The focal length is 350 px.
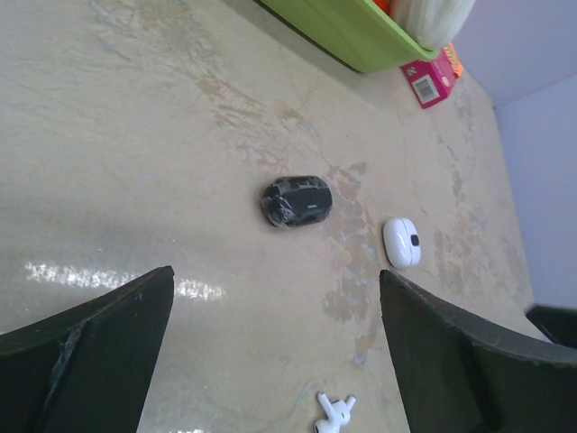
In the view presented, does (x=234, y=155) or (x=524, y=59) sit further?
(x=524, y=59)

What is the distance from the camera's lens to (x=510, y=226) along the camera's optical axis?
68.6 cm

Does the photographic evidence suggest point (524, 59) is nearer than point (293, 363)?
No

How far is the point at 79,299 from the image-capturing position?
173 millimetres

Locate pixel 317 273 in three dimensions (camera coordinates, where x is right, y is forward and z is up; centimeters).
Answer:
(1.9, 29.1, -4.5)

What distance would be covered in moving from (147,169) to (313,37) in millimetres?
235

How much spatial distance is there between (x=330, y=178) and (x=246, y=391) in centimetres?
19.5

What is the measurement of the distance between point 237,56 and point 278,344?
0.228 meters

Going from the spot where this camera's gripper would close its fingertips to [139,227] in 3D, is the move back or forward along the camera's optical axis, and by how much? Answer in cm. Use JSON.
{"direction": "forward", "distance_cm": 5.3}

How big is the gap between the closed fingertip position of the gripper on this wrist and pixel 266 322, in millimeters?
108

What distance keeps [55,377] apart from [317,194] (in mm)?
221

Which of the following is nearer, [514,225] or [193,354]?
[193,354]

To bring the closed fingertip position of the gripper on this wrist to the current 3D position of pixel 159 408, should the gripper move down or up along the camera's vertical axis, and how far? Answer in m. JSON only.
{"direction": "down", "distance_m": 0.076}

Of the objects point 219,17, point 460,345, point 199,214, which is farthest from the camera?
point 219,17

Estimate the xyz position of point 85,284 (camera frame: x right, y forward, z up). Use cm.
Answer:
(-10.5, 17.6, -3.3)

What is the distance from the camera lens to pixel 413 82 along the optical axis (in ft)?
1.665

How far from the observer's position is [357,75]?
1.360 ft

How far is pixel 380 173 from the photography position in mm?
397

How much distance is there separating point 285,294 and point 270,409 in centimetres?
7.7

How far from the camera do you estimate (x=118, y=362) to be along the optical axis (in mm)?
100

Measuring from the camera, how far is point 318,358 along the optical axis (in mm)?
269

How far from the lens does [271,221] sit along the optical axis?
259 millimetres

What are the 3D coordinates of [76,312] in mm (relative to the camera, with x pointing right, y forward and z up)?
(-58, 92, -25)

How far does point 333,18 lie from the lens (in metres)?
0.321

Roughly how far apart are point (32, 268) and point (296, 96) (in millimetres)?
247

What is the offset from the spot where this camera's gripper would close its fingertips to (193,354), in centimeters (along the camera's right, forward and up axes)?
(-5.1, 5.6, -5.5)

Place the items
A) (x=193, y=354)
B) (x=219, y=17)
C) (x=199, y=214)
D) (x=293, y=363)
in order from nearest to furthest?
1. (x=193, y=354)
2. (x=199, y=214)
3. (x=293, y=363)
4. (x=219, y=17)
